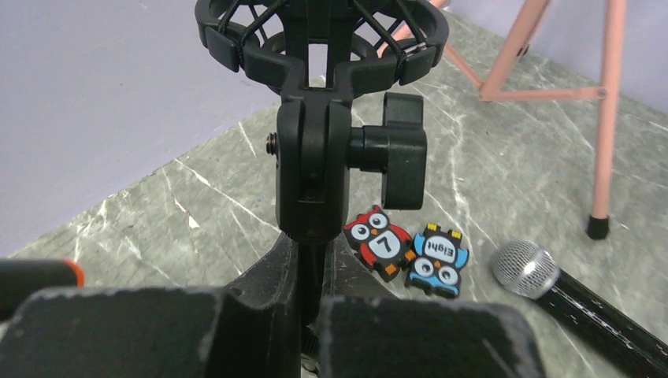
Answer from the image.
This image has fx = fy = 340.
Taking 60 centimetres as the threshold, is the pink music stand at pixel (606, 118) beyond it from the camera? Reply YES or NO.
NO
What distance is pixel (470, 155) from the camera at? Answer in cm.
43.2 centimetres
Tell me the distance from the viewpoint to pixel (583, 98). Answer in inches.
12.8 inches
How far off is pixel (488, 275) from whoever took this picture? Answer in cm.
33.8 centimetres
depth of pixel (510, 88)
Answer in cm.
51.9 centimetres
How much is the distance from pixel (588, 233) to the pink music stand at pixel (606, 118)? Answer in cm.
12.8 centimetres
